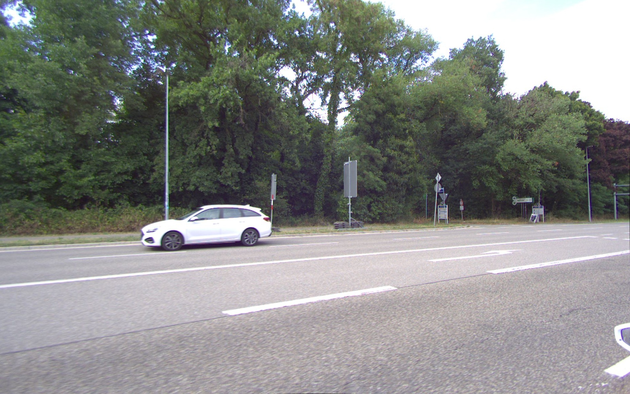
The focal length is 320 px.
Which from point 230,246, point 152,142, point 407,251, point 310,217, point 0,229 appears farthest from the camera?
point 310,217

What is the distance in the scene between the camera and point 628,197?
45.1 metres

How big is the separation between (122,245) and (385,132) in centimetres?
2092

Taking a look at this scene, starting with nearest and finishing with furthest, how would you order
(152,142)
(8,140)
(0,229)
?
(0,229) → (8,140) → (152,142)

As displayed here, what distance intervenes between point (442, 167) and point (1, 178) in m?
37.8

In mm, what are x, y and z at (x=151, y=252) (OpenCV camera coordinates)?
(-5094, 1566, 9923)

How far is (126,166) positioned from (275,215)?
39.0 ft

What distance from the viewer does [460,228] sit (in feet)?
65.9

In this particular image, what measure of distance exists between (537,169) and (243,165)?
29.0m

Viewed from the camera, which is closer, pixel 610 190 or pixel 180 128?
pixel 180 128

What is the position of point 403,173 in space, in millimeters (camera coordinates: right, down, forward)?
(6929, -2005, 26016)

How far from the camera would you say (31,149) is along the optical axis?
56.3 feet

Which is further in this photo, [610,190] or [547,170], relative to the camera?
[610,190]

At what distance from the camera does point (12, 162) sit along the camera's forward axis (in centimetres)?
1679

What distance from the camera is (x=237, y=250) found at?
1049 cm

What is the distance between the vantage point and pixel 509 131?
124 feet

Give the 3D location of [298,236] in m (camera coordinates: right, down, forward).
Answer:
(-0.88, 1.64, 14.94)

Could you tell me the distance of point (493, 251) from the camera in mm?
10407

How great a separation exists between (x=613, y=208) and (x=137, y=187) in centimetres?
5844

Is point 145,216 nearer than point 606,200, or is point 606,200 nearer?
point 145,216

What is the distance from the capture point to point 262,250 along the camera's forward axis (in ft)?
34.0

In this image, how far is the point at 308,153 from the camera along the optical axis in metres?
27.6

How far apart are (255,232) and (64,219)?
37.4 ft
